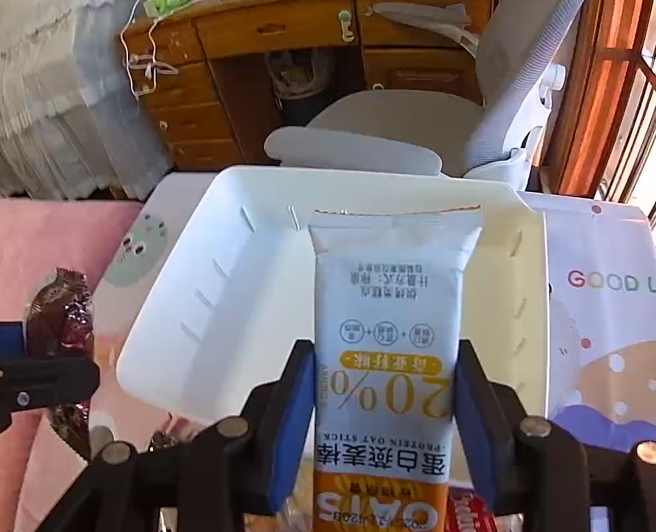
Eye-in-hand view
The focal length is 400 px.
What distance is the point at (x=374, y=246) from the camera at in inches? Tell me briefly.
Answer: 4.4 inches or so.
At which pixel can you see an oat bar, and how far away, in inches?
Answer: (x=391, y=372), 4.2 inches
Compute the depth of the point at (x=219, y=443) in camera coordinates. Report lengths in inches. Tell me briefly.
Answer: 3.0 inches from the camera.
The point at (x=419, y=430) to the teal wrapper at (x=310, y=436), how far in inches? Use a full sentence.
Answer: This image doesn't seem to have a teal wrapper in it.
